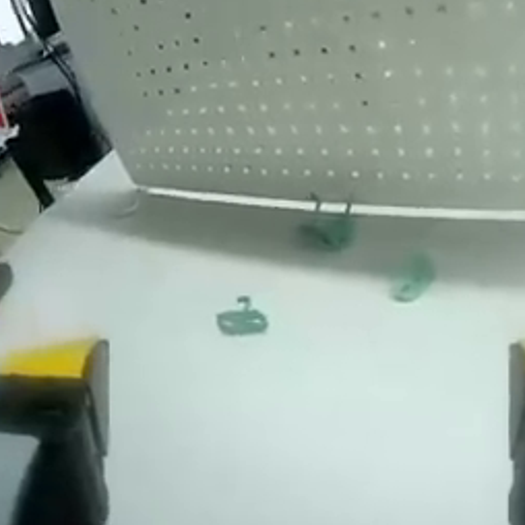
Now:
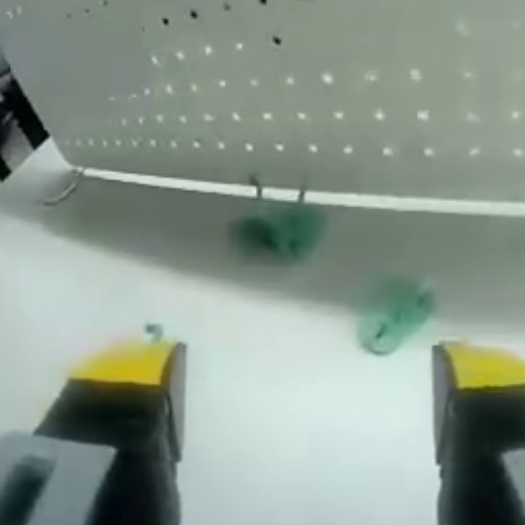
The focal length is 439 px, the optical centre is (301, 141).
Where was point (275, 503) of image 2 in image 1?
[351, 403]
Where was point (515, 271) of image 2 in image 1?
[496, 255]
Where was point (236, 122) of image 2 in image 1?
[304, 155]
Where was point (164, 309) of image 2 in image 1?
[249, 289]
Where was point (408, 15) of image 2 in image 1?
[431, 92]
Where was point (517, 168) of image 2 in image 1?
[497, 188]
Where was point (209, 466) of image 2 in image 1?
[301, 386]
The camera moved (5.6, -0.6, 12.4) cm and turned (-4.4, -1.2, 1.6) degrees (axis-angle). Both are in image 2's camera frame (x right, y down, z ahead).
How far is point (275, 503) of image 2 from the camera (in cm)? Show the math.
Same point in image 1: (351, 403)
Lens distortion: too large to triangulate
Depth: about 14.8 cm
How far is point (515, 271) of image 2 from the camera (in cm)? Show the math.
Same point in image 1: (496, 255)
Lens distortion: too large to triangulate
Depth: about 21.5 cm
